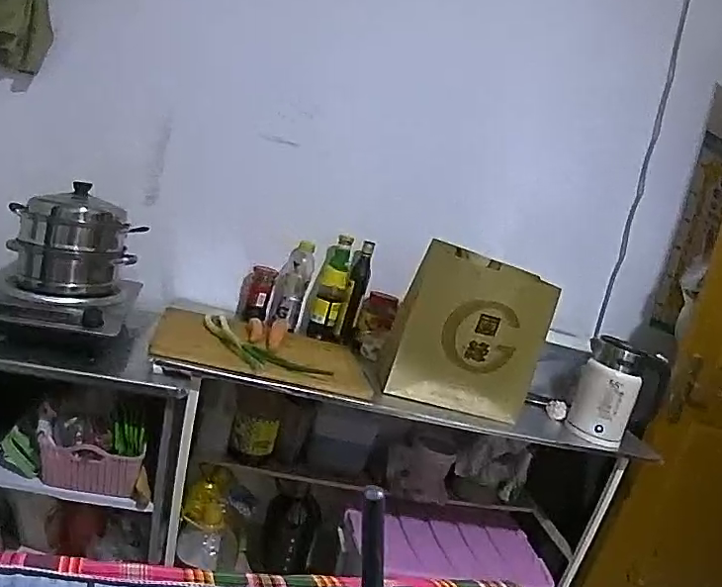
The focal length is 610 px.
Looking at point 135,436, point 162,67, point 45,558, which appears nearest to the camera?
point 45,558

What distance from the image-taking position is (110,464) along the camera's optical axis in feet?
3.551

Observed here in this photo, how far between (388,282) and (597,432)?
2.151 feet

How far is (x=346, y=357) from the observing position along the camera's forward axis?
1.373 m

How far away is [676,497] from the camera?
4.882 feet

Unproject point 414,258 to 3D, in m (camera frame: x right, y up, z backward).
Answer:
(0.141, 0.093, -1.610)

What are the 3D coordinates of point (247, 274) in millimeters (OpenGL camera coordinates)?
(-286, 53, -1537)

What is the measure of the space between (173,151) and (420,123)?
2.037 feet

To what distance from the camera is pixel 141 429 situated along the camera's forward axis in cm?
112.2

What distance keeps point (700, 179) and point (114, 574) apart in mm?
1906

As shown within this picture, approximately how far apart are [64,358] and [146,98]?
0.710 meters

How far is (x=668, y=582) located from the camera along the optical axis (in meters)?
1.577

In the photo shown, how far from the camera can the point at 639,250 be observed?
1732mm

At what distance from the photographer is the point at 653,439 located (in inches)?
55.31

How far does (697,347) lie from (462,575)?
2.744 ft

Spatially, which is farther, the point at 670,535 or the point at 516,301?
the point at 670,535

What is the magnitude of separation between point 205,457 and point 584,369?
0.939 m

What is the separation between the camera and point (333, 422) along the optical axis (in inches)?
59.36

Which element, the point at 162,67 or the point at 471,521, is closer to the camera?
the point at 162,67

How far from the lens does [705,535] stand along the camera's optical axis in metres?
1.579

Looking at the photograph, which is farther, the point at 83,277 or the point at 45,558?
the point at 83,277

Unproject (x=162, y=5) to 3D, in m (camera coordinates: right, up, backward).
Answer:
(-0.485, 0.754, -1.360)

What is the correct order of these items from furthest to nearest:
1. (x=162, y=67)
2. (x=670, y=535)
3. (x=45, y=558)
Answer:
(x=670, y=535), (x=162, y=67), (x=45, y=558)
